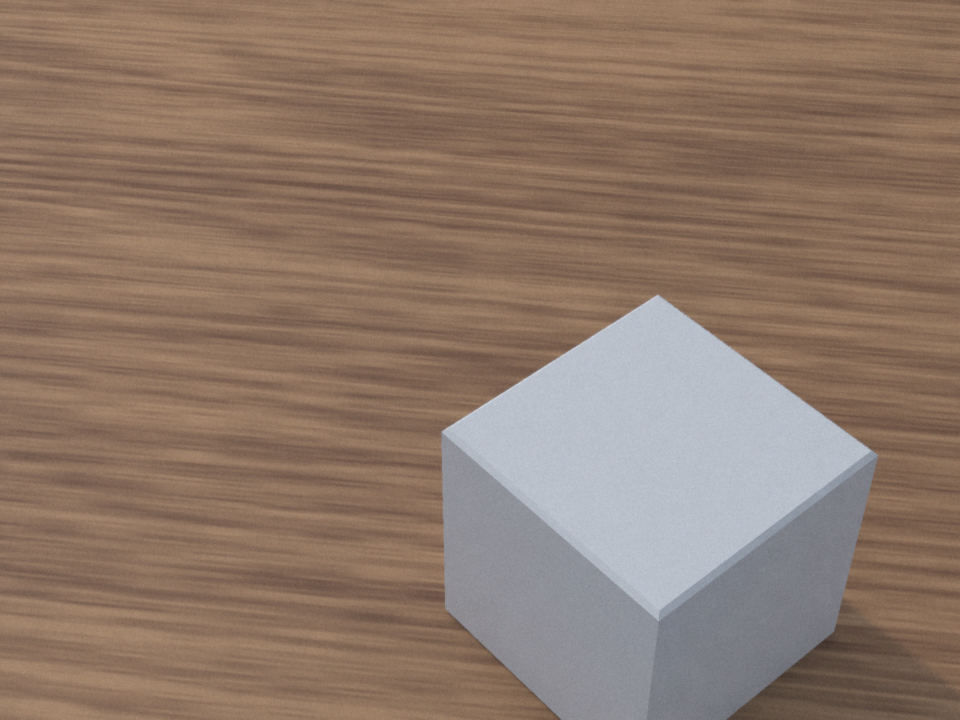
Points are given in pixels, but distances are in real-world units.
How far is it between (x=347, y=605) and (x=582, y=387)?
0.223 feet

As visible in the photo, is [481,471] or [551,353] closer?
[481,471]

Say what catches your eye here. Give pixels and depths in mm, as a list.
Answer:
- block [650,524]: 275 mm

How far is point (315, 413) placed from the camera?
0.36 m

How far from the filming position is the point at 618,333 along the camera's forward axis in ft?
1.00

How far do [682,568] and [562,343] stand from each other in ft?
0.38

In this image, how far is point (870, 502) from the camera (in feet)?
1.13

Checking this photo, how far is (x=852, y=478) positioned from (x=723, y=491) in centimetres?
2.3

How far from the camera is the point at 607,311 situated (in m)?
0.39

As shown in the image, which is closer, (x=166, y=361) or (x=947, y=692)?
(x=947, y=692)

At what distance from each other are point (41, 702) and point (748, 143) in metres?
0.22

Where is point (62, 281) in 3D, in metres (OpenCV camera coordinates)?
(-0.096, -0.018, 0.392)

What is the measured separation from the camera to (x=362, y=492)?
1.140 ft

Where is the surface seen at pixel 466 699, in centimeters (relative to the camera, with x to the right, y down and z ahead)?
(-0.2, 6.2, 31.3)

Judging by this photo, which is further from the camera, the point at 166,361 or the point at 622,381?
the point at 166,361

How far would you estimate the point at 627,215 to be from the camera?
40.8 centimetres

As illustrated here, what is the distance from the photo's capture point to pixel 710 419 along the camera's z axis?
29.1cm

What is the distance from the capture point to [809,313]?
38.5 cm
